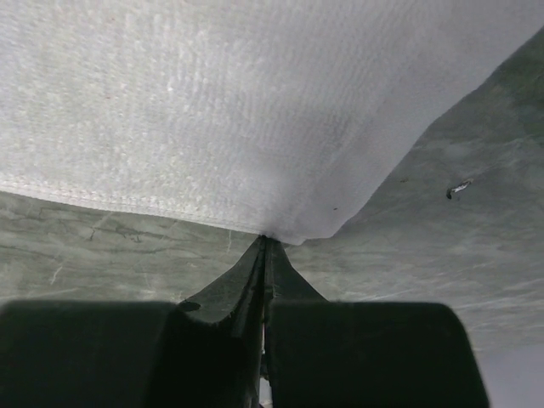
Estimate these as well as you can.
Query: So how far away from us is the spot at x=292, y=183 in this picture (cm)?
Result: Around 11.5 centimetres
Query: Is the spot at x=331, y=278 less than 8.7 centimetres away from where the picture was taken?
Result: No
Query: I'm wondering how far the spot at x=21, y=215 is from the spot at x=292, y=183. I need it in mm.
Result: Around 111 millimetres
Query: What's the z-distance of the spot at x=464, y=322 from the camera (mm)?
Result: Around 254 millimetres
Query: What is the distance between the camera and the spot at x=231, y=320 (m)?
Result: Around 0.058 metres
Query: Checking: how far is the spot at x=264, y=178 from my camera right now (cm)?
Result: Around 11.3 centimetres
